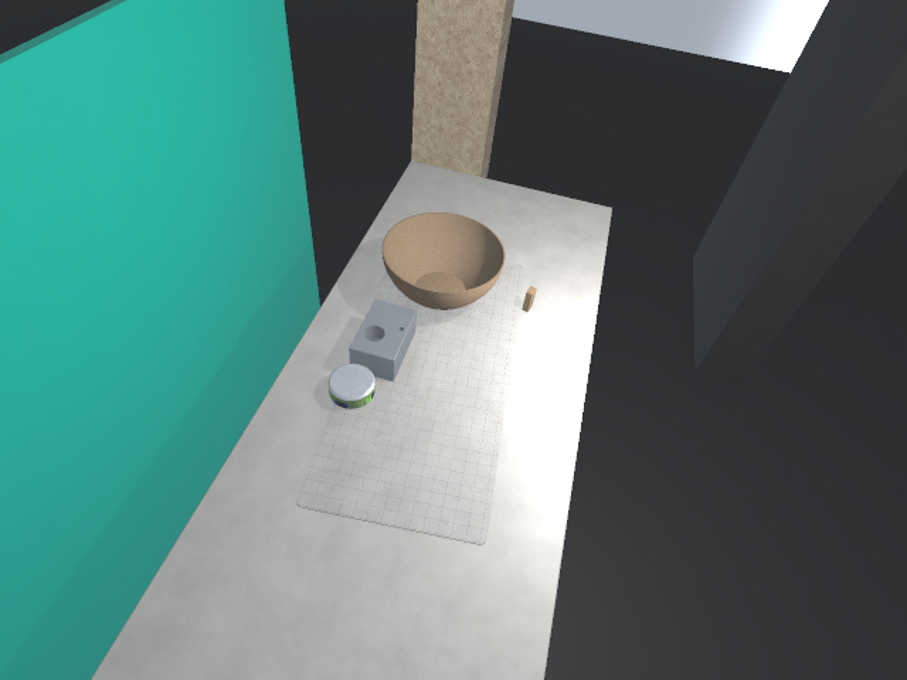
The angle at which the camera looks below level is 48°.
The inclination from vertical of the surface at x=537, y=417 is 90°.
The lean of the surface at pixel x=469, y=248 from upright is 32°.
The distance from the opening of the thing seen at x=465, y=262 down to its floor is 114 mm.
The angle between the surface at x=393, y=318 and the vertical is 90°.
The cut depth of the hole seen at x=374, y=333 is 35 mm.
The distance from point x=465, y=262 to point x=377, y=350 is 346 mm.
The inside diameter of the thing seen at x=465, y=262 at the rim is 249 mm.
